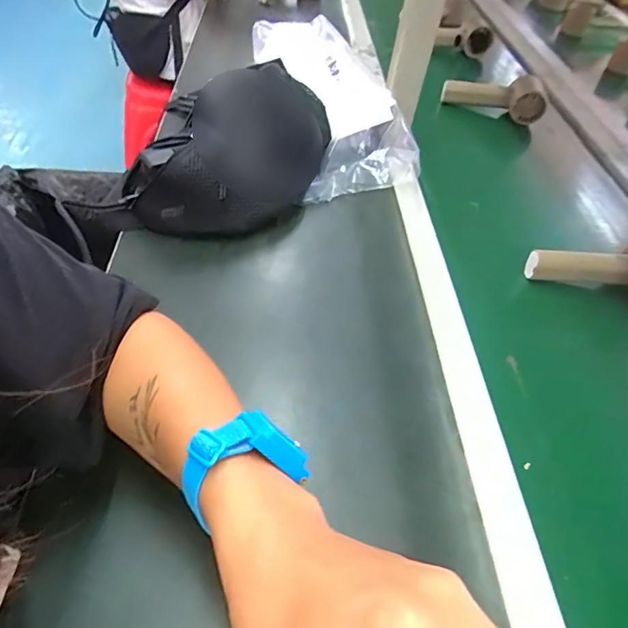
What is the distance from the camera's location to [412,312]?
18.42 inches

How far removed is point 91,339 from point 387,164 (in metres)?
0.452

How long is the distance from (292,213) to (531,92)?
18.54 inches

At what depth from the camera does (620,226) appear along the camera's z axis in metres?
0.740

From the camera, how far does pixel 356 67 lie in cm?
64.0

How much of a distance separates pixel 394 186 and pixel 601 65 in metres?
1.029

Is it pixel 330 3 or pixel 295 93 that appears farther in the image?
pixel 330 3

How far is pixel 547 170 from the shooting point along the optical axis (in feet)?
2.639

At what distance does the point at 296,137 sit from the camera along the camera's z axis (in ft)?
1.991

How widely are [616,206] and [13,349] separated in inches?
31.40

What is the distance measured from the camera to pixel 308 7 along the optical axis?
3.725ft

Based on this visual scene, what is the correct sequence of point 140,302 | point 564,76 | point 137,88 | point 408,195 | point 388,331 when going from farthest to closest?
point 137,88, point 564,76, point 408,195, point 388,331, point 140,302

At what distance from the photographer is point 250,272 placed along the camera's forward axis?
0.514 metres

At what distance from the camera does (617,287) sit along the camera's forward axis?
1.685 ft

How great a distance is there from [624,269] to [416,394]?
0.272 m

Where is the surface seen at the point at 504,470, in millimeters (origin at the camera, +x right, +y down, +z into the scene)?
(138, 114, 357)

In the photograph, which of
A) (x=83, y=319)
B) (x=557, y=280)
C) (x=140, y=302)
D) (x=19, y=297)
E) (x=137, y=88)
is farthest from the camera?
(x=137, y=88)

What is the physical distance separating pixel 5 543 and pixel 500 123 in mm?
860

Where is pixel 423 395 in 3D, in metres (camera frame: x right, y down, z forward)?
(0.090, 0.067, 0.405)

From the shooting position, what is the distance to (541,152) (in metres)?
0.797

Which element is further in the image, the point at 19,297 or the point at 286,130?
the point at 286,130

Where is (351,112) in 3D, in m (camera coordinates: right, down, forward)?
(0.052, -0.278, 0.681)

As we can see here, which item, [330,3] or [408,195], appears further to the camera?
[330,3]
